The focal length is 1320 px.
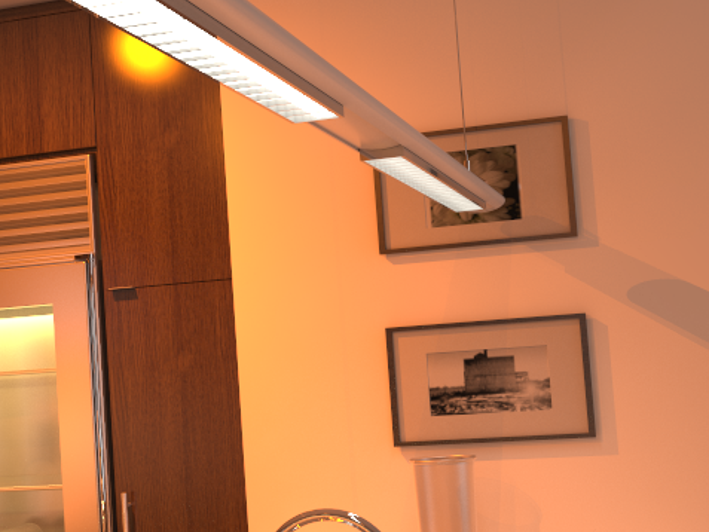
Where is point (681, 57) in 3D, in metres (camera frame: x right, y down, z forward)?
(0.78, -0.50, 3.22)

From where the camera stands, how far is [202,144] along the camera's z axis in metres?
3.55

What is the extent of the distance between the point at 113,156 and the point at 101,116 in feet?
0.39

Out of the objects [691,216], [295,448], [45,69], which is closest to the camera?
[691,216]

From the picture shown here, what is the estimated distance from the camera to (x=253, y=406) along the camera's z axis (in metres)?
3.44

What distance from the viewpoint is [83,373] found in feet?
11.7

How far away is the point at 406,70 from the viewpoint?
338 cm

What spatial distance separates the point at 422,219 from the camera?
3.34m

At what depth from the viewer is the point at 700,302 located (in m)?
3.18

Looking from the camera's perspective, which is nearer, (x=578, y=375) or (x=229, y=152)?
(x=578, y=375)

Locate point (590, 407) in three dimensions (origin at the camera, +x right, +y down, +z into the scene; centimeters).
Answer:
(57, 34, 320)

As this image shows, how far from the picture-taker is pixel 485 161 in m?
3.31

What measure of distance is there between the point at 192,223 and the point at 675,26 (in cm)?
133

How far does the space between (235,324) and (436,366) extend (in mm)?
547

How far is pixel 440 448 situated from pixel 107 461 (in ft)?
3.06

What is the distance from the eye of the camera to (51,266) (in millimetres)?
3618

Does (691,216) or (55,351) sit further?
(55,351)

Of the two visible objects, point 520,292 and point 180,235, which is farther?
point 180,235

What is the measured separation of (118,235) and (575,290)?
1.25m

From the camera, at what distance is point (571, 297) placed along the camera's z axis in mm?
3250

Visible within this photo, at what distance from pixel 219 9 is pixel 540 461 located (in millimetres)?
2175

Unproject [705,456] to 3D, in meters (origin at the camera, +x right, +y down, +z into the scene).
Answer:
(0.82, 0.45, 3.15)

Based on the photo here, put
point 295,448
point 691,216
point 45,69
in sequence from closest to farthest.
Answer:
point 691,216
point 295,448
point 45,69
